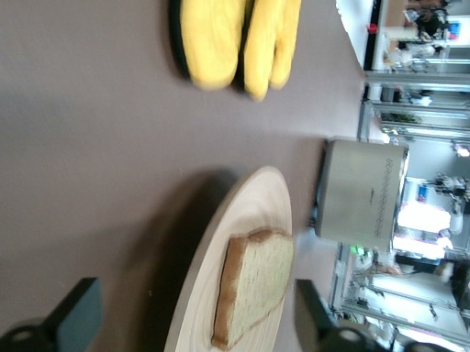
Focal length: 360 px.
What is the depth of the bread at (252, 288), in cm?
38.6
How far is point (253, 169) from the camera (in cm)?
44.7
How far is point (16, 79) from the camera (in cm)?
15.8
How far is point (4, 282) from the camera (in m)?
0.166
